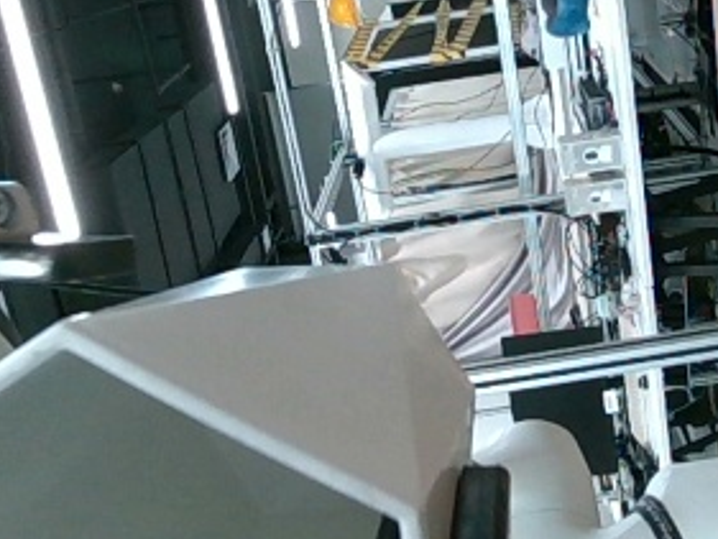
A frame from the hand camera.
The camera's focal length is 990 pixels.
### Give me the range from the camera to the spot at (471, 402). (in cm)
18.6 cm

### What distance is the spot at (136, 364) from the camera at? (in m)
0.135 m

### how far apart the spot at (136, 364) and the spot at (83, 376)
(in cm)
2.4 cm

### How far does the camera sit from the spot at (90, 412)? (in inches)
6.5 in

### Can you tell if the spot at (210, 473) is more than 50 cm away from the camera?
no

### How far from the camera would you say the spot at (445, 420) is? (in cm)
16.3 cm

